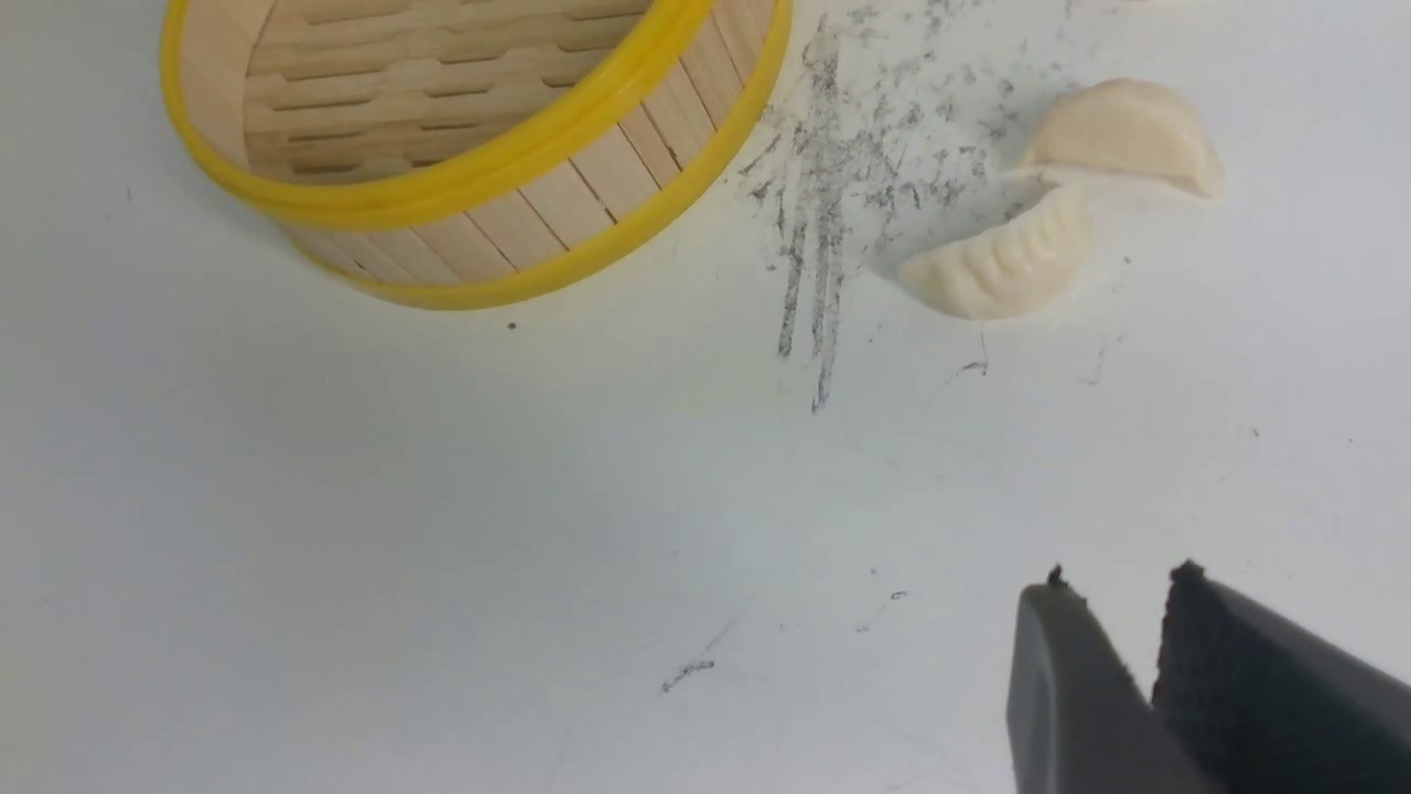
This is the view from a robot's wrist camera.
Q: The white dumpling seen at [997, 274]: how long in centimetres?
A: roughly 4.8 centimetres
